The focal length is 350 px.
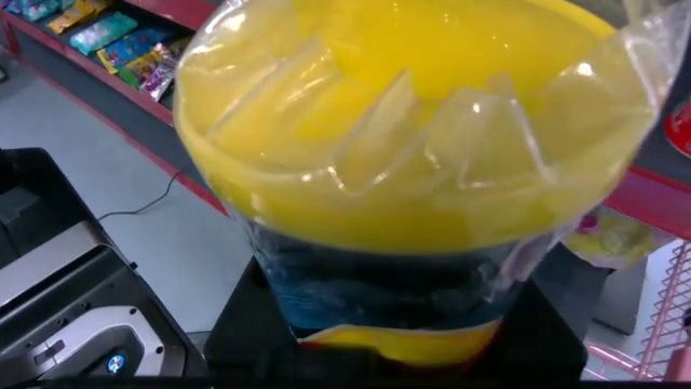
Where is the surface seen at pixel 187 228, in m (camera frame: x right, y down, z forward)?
(-0.596, 0.124, 1.373)

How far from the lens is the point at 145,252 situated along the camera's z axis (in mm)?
1361

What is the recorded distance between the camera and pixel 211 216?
4.512 feet

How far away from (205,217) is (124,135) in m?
0.60

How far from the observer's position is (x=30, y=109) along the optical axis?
1.85 meters

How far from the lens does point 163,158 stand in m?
1.43

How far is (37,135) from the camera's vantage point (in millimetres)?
1756

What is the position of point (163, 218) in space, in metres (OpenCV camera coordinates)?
(-0.708, 0.089, 1.414)

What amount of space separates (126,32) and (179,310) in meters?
0.95

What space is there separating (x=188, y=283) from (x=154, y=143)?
24.12 inches

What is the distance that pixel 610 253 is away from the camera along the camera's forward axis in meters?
0.60

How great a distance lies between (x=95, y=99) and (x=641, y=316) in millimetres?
2267

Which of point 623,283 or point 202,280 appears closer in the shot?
point 623,283

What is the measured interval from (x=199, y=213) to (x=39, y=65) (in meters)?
1.33

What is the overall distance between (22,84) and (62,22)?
0.98m

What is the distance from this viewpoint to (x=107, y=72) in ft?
3.67

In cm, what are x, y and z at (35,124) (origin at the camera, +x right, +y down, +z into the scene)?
(-154.7, -36.3, 179.5)

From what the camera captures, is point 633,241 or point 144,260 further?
point 144,260

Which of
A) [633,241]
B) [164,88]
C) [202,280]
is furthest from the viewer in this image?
[202,280]

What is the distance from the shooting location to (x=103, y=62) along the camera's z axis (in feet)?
3.68

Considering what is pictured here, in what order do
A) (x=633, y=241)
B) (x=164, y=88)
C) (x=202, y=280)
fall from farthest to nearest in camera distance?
(x=202, y=280)
(x=164, y=88)
(x=633, y=241)

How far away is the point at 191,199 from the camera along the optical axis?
142.8 centimetres

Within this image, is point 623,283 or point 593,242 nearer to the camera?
point 593,242
